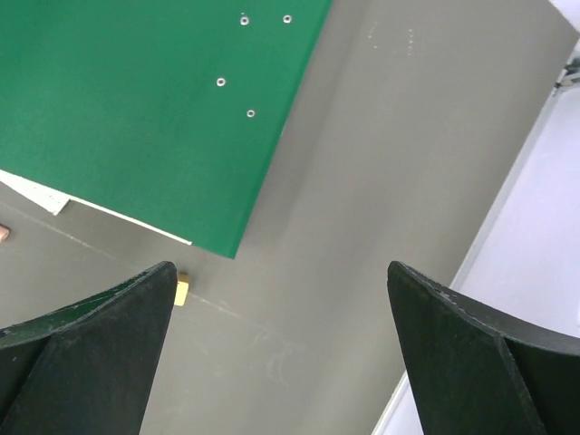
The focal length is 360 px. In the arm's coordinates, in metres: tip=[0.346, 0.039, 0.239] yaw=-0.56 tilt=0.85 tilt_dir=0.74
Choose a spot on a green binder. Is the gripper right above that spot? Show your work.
Green binder: pixel (143, 108)
Where the gripper would land: (231, 234)
Offset right in the picture ≈ -0.066 m
Offset up in the picture ≈ 0.100 m
Picture right, in the arm's axes = (cos(yaw), sin(yaw)) = (cos(-0.56), sin(-0.56)) = (0.847, -0.531)
Picture up, in the arm's axes = (-sin(yaw), cos(yaw)) = (0.531, 0.847)
Move = offset right * picture right + offset up * picture up = -0.066 * (0.847, -0.531) + 0.100 * (0.531, 0.847) = (-0.003, 0.120) m
New position = tip + move = (0.346, 0.039) + (-0.003, 0.120) = (0.343, 0.159) m
Distance to move = sqrt((-0.003)^2 + 0.120^2) = 0.120 m
Lined up (within 0.02 m)? 0.120 >= 0.02, so no
